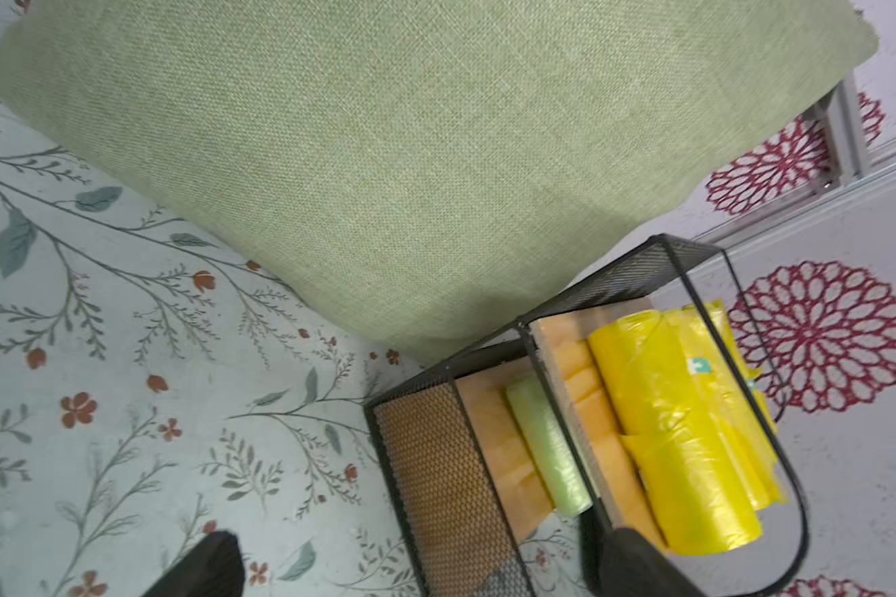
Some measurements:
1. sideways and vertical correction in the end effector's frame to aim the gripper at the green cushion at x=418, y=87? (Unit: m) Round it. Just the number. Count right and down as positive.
[-0.01, -0.07]
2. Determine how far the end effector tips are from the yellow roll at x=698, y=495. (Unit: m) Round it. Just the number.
0.23
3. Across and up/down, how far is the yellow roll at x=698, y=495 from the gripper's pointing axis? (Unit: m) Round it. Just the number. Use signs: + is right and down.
[0.15, 0.12]
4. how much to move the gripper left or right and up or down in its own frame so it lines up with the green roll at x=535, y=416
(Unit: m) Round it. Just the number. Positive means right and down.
[0.10, 0.22]
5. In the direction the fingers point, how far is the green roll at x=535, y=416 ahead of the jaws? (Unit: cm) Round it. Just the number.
30
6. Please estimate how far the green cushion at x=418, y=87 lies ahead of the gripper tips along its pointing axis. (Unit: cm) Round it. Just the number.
17
